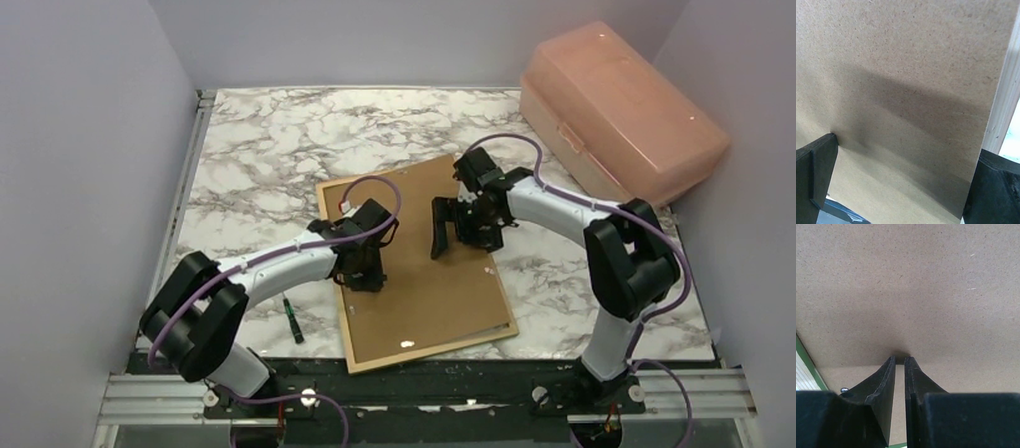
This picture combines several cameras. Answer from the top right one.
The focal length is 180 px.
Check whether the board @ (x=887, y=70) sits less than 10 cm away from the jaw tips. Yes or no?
yes

